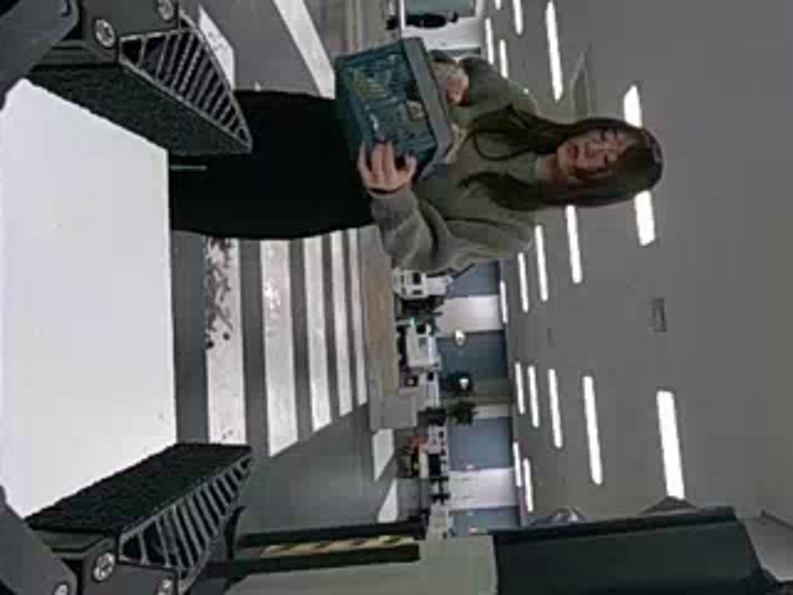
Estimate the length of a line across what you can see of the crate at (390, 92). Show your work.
Actual span ≈ 21.3 cm
Opposite edges: (378, 48), (405, 157)
Span in pixels = √((405 − 378)² + (157 − 48)²) = 112 px
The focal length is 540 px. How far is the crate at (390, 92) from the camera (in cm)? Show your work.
Depth = focal length × actual span ÷ span in pixels = 540 × 21.3 ÷ 112 = 102.7 cm
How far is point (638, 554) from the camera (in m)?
1.493
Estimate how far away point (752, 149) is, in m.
2.771
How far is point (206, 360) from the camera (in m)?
2.383
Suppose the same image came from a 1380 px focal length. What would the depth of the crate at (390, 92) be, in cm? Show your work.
Depth = focal length × actual span ÷ span in pixels = 1380 × 21.3 ÷ 112 = 262.4 cm
